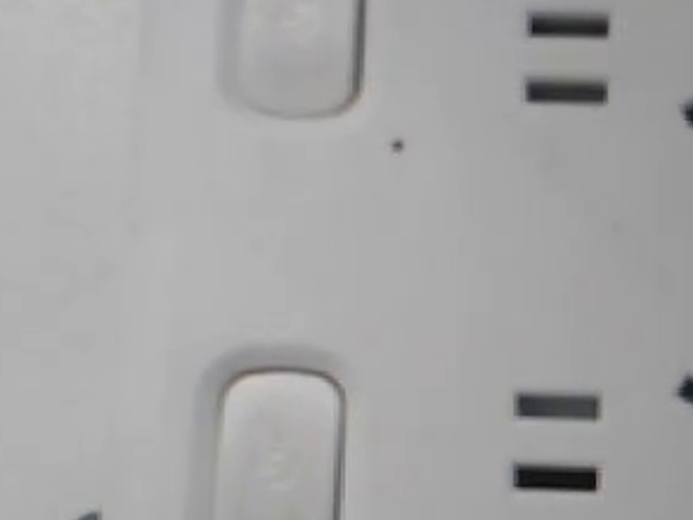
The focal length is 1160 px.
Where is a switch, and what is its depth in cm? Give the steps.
Pixel: (282, 417)
Opposite edges: (217, 469), (337, 475)
Apparent span = sqrt((337 - 217)^2 + (475 - 469)^2) = 120 px
Actual span ≈ 1.0 cm
Distance from the camera = focal length * actual span / apparent span = 1160 * 1.0 / 120 = 9.7 cm
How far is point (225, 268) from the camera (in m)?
0.102
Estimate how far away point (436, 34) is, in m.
0.104
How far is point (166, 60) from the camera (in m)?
0.106
